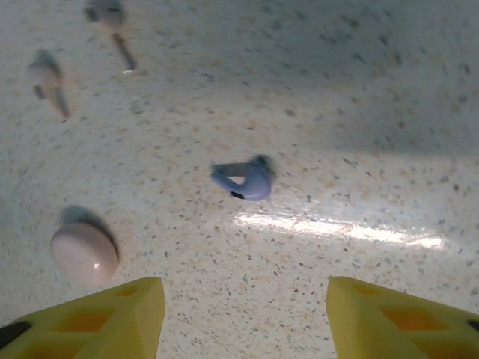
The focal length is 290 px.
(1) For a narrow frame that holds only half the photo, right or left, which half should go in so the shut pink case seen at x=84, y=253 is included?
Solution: left
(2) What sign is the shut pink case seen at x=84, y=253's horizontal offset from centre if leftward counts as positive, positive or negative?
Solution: positive
